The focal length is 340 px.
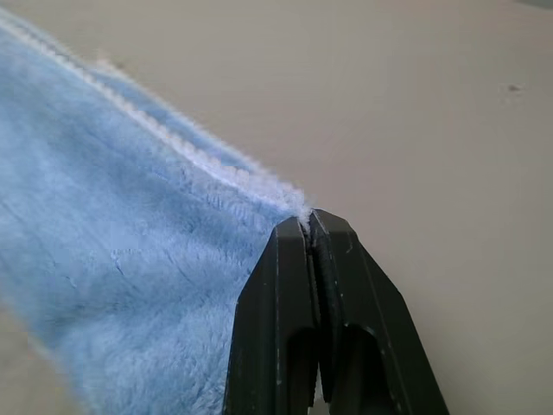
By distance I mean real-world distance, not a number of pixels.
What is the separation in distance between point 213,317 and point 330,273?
0.047 metres

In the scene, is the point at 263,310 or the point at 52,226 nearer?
the point at 263,310

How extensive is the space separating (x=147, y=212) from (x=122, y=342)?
4.2 cm

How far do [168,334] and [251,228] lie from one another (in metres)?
0.040

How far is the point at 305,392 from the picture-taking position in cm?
6.2

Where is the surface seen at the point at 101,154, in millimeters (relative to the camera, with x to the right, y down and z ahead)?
(-64, -20, 126)

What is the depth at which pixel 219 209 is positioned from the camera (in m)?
0.110

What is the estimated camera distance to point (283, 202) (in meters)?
0.107

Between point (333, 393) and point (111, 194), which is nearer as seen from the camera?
point (333, 393)

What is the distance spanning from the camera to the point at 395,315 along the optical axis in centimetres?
6.3

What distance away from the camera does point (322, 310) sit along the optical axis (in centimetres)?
6.7

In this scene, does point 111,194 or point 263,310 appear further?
point 111,194

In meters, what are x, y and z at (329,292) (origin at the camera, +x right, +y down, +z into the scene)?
(0.011, 0.017, 0.067)

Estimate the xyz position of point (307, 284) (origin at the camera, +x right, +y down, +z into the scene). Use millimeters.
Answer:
(7, 15, 67)

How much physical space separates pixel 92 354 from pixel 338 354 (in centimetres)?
8.0

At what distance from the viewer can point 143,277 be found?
0.359 feet

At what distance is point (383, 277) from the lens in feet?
0.226

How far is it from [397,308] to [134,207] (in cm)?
9.2

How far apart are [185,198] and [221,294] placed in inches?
1.34

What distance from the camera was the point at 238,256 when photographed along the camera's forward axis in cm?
10.6

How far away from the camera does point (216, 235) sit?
0.109 meters
